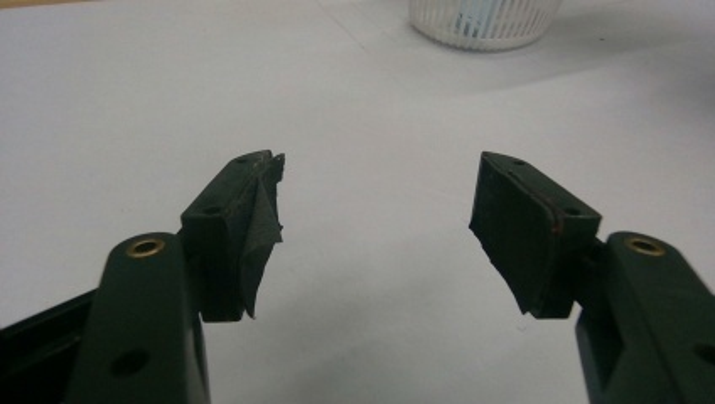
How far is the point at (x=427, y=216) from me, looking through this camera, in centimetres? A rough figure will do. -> About 18 centimetres from the camera.
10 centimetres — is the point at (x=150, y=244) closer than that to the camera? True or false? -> True
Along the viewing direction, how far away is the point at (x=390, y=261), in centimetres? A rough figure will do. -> Around 16 centimetres.
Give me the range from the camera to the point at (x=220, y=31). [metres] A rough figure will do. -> Close to 0.29 metres.
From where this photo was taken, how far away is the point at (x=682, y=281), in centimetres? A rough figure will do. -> The camera is 6 centimetres from the point at (x=682, y=281).
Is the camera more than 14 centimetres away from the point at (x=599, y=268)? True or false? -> False
